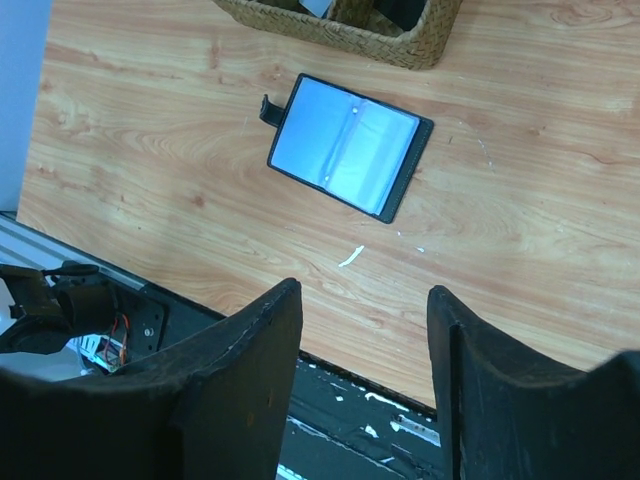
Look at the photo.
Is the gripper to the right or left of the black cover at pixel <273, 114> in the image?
Right
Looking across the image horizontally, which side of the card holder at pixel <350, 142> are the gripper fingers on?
Right
